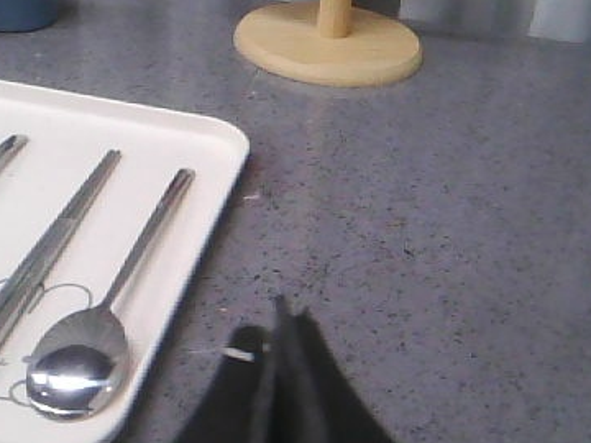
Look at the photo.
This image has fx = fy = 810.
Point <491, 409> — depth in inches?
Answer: 13 inches
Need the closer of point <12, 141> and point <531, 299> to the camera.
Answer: point <531, 299>
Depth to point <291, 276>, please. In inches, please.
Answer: 15 inches
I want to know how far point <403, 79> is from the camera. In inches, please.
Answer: 24 inches
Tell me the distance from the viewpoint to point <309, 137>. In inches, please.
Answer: 20 inches
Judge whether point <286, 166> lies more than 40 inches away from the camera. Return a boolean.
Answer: false
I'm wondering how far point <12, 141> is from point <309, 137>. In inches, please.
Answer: 7 inches
